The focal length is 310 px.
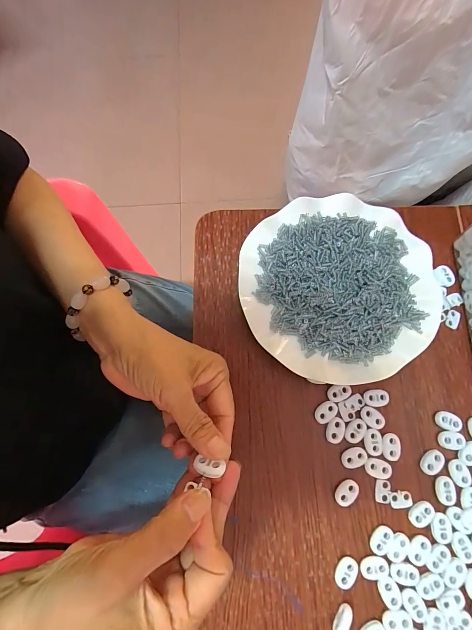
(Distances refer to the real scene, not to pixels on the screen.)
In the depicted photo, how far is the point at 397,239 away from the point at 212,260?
189mm

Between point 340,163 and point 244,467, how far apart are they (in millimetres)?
561

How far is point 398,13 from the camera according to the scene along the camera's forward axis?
1.315ft

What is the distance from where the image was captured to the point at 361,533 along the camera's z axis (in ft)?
0.851

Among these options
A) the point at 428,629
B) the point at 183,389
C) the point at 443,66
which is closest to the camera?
the point at 183,389

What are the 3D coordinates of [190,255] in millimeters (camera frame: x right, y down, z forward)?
(-175, -228, 1166)

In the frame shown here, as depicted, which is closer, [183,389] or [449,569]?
[183,389]

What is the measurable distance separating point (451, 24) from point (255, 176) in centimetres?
70.5

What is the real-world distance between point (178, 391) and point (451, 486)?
0.253 metres

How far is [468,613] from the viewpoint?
24.3cm

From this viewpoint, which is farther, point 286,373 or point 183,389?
point 286,373

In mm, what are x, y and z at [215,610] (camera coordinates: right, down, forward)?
(-17, 240, 249)

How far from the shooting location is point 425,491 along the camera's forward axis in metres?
0.268

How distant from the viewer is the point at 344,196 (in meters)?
0.310

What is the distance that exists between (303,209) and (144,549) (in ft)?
0.980

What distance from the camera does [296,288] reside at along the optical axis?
0.299 metres

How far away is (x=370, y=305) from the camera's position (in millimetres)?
291

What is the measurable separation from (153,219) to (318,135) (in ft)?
2.083

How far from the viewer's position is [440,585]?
0.808 feet

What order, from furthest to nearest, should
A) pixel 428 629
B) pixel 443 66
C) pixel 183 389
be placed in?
1. pixel 443 66
2. pixel 428 629
3. pixel 183 389

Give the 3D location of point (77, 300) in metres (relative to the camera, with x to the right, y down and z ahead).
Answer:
(-0.121, -0.011, 0.233)

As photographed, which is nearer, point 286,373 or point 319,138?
point 286,373

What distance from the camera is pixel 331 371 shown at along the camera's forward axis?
27.4cm
